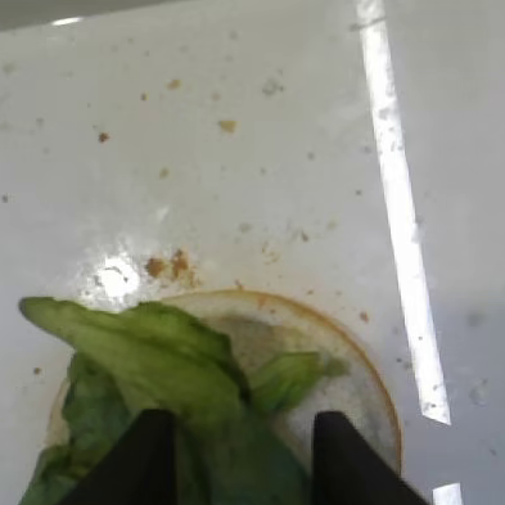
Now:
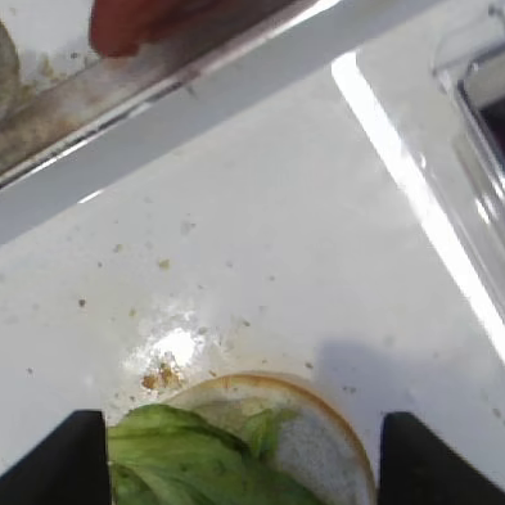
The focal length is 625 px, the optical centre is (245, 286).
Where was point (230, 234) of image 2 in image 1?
[326, 118]
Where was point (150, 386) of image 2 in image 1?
[155, 273]
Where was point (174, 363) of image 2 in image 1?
[195, 254]
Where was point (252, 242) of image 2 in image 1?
[350, 138]
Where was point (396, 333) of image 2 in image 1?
[491, 315]
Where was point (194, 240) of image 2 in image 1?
[276, 110]
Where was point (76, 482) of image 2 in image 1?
on the gripper
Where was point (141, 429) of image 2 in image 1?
[146, 314]
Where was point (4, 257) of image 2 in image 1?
[21, 43]
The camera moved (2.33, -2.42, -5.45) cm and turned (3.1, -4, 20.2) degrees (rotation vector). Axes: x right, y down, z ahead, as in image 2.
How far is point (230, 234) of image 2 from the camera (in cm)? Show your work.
In image 1: (326, 118)
Lens distortion: small
Corrected for the turn = (326, 118) rotated by (-3.1, 4, -20.2) degrees = (311, 127)
Shift in y = 127 - 234 = -107 px
Pixels from centre = 127 - 286 = -159 px
Depth = (focal length * move down - pixels from centre * move ahead) / shift = (625 * (-2.42) - (-159) * (-5.45)) / (-107) = (-1512.5 - 866.55) / (-107) = -2379.05 / (-107) = 22.2 cm
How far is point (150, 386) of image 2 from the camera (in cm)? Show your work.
In image 1: (155, 273)
Lens distortion: small
Corrected for the turn = (155, 273) rotated by (-3.1, 4, -20.2) degrees = (205, 330)
Shift in y = 330 - 386 = -56 px
Pixels from centre = 330 - 286 = 44 px
Depth = (focal length * move down - pixels from centre * move ahead) / shift = (625 * (-2.42) - 44 * (-5.45)) / (-56) = (-1512.5 - (-239.8)) / (-56) = -1272.7 / (-56) = 22.7 cm
